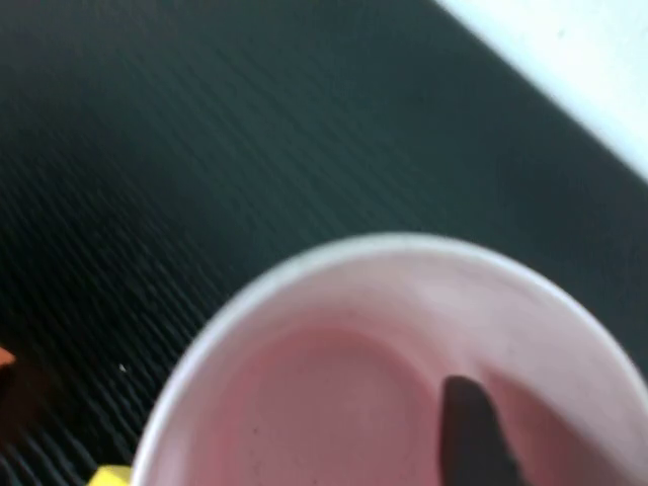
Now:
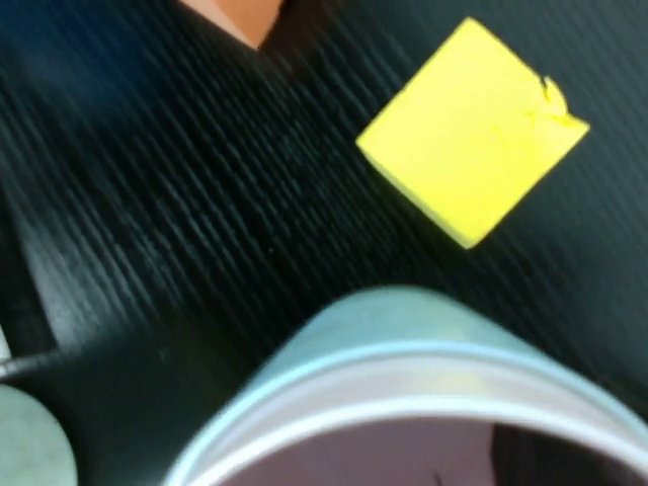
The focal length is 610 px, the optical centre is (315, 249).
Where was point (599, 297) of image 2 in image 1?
out of view
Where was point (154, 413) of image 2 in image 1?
out of view
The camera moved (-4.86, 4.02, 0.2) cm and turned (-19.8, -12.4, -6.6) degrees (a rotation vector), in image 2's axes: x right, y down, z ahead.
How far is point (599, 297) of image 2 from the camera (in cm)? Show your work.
Same point in image 1: out of view, so can't triangulate
Estimated depth ≈ 17.0 cm
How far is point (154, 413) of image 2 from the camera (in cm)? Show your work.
Same point in image 1: out of view, so can't triangulate
Estimated depth ≈ 19.1 cm
